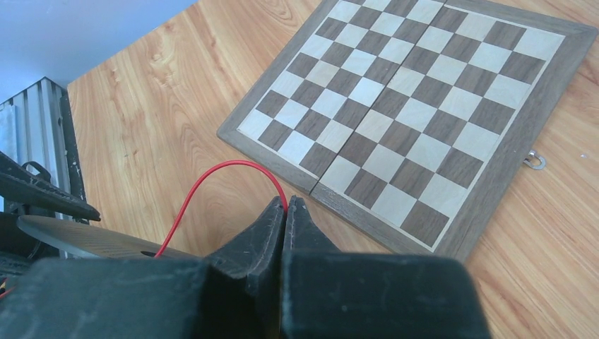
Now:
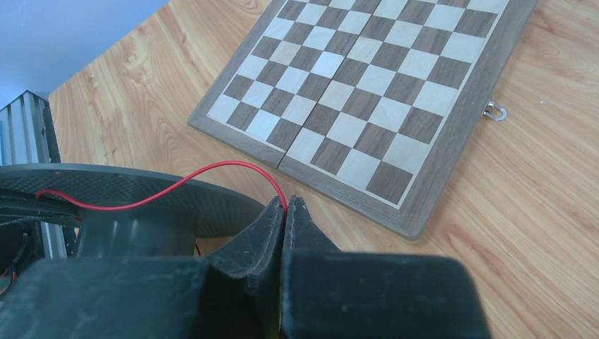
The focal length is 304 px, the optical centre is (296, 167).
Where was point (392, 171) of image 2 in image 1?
[428, 212]
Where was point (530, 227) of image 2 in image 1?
[563, 283]
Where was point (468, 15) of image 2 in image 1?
[515, 58]
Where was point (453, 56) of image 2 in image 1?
[497, 100]
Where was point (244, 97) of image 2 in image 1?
[278, 115]
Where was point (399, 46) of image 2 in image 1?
[442, 82]
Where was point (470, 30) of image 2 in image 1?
[516, 74]
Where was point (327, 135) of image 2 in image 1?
[363, 167]
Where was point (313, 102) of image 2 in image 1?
[350, 130]
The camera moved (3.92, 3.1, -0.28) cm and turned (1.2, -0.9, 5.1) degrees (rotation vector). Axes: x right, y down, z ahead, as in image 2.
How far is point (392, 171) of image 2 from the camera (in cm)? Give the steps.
Same point in image 1: (428, 212)
Lens distortion: small
Without the rotation = (428, 212) rotated by (-1.2, 0.9, -5.1) degrees = (438, 207)
Shift in x = 438 - 392 = 46 px
Pixels from centre = 438 - 296 = 142 px
Depth = (focal length * move right - pixels from centre * move ahead) / shift = (304 * 3.92 - 142 * (-0.28)) / 46 = (1191.68 - (-39.76)) / 46 = 1231.44 / 46 = 26.8 cm
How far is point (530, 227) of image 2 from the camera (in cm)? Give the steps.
Same point in image 1: (563, 283)
Lens distortion: small
Without the rotation = (563, 283) rotated by (-1.2, 0.9, -5.1) degrees = (583, 267)
Shift in x = 583 - 530 = 53 px
Pixels from centre = 583 - 296 = 287 px
Depth = (focal length * move right - pixels from centre * move ahead) / shift = (304 * 3.92 - 287 * (-0.28)) / 53 = (1191.68 - (-80.36)) / 53 = 1272.04 / 53 = 24.0 cm
